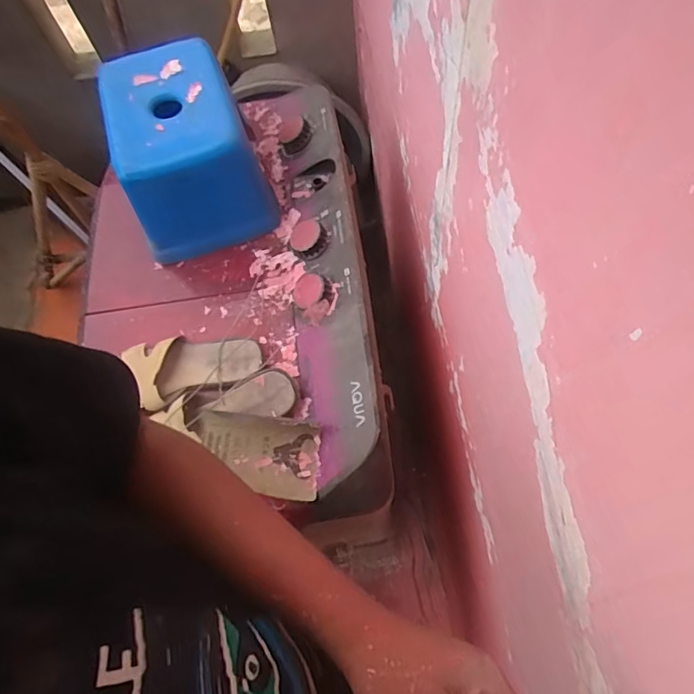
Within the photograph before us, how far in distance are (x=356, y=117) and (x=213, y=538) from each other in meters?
1.64

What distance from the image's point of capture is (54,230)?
1.95 metres

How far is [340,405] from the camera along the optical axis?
0.68 m

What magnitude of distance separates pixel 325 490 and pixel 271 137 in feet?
2.03

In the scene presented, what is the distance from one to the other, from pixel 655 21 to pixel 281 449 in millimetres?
580

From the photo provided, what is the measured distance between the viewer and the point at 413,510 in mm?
1404

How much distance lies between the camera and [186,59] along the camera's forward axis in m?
0.81

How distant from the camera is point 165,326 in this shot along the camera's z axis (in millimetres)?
784

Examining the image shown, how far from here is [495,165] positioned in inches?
15.30

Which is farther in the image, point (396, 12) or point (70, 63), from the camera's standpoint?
point (70, 63)

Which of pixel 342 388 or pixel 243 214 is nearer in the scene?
pixel 342 388

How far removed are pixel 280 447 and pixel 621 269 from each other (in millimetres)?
506

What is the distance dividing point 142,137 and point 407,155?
1.321 feet

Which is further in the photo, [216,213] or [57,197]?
[57,197]

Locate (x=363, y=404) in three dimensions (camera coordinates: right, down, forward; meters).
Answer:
(0.020, 0.071, 0.657)

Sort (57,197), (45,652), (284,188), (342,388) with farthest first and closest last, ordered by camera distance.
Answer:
(57,197) > (284,188) > (342,388) > (45,652)

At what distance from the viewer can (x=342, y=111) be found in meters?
1.75

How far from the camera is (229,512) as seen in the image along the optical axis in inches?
15.66

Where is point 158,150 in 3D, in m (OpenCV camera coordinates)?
(-0.252, -0.263, 0.712)

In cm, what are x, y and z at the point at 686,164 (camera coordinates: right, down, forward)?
(11.8, -6.4, 18.0)

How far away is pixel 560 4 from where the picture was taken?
0.25 metres

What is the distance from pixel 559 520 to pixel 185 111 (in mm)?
720

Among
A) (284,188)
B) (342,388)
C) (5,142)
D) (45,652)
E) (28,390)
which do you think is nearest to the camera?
(45,652)
